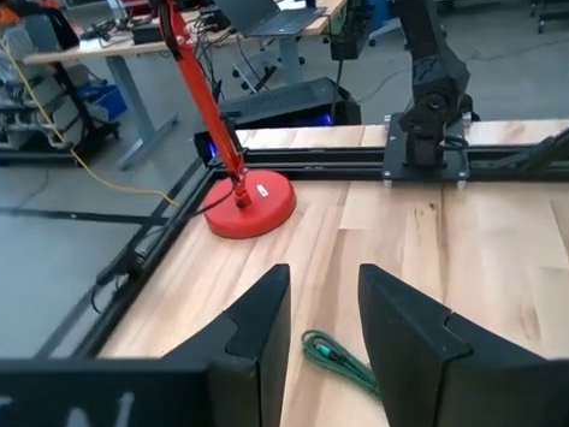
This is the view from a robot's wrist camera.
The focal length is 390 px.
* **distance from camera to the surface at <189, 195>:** 26.6 inches
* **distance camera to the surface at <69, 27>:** 88.1 inches
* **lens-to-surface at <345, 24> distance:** 76.6 inches
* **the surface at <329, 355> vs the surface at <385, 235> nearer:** The surface at <329, 355>
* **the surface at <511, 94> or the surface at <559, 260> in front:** The surface at <559, 260>
